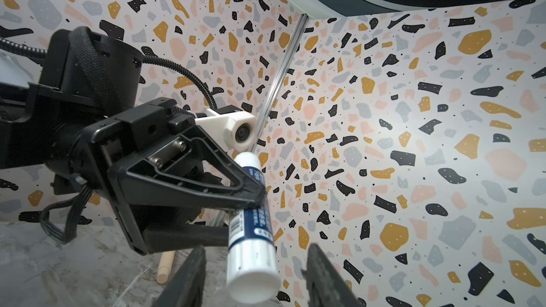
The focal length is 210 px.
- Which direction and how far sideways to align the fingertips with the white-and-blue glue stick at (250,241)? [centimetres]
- Best guess: 0.2 centimeters left.
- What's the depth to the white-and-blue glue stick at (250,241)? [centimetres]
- It's 10.3 centimeters away.
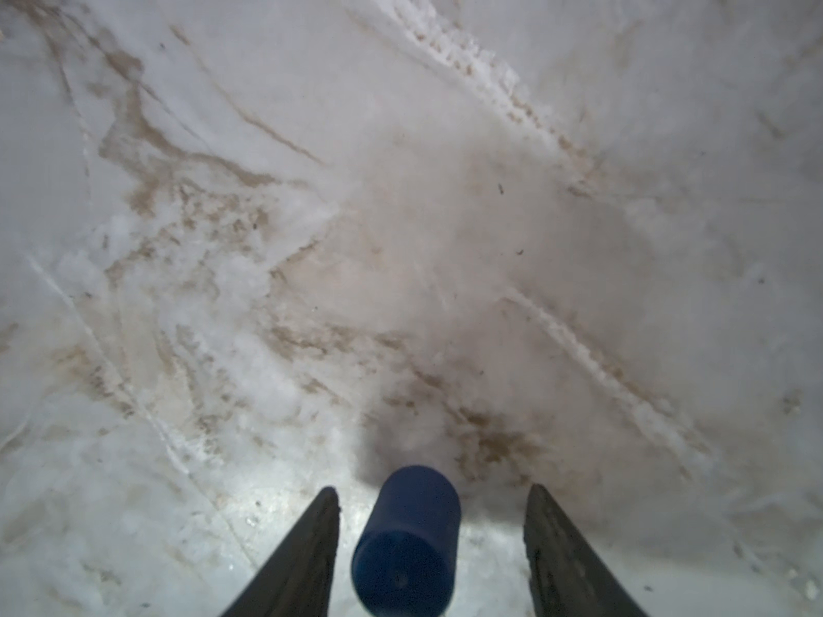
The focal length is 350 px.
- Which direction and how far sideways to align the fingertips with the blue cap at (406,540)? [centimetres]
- Best guess: 0.5 centimeters left.
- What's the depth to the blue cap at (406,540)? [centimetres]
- It's 7.9 centimeters away.
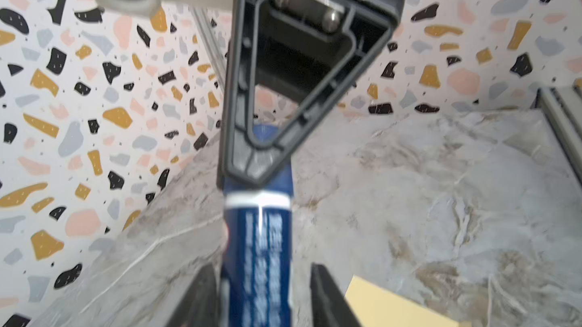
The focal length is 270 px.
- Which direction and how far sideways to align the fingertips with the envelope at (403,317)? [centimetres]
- Best guess: 14.9 centimeters right.
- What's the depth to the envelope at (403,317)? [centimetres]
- It's 28.9 centimeters away.
